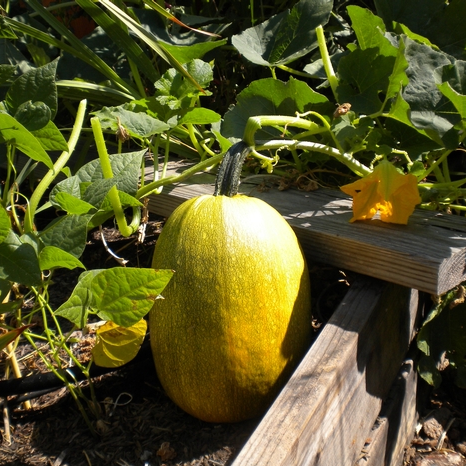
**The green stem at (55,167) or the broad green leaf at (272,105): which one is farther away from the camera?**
That would be the broad green leaf.

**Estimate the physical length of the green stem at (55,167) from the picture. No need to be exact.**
around 152 millimetres

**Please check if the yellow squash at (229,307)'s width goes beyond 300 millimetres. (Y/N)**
N

